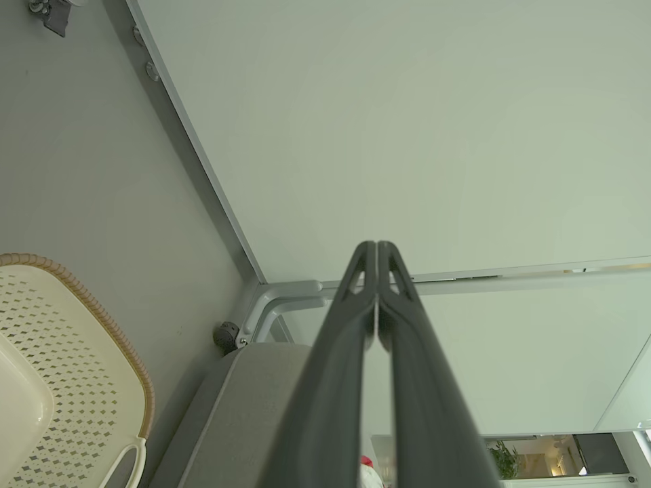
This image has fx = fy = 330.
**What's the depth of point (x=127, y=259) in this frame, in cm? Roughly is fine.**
Looks like 63 cm.

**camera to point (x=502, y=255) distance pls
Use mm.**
Roughly 780 mm.

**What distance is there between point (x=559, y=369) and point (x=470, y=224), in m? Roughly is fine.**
About 0.69 m.

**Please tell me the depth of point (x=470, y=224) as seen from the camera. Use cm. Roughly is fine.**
The camera is 74 cm from point (x=470, y=224).

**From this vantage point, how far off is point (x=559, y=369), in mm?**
Somewhere near 1008 mm.

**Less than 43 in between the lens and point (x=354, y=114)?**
Yes.

